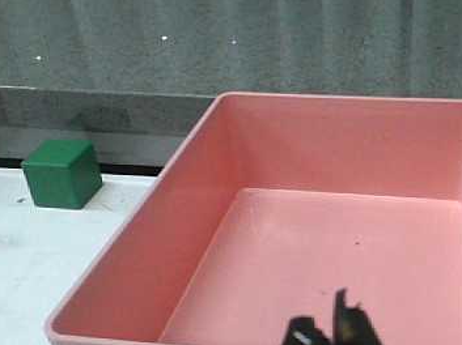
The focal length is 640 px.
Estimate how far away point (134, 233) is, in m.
0.423
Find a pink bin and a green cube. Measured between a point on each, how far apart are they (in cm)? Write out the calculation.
Pink bin: pixel (293, 199), depth ≈ 61.4 cm
Green cube: pixel (62, 170), depth ≈ 59.8 cm
Difference across the image ≈ 21.5 cm
Depth difference = 61.4 − 59.8 = 1.6 cm
Total distance = √(difference across the image² + depth difference²) = √(21.5² + 1.6²) = 21.6 cm
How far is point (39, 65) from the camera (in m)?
0.688
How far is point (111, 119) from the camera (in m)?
0.639
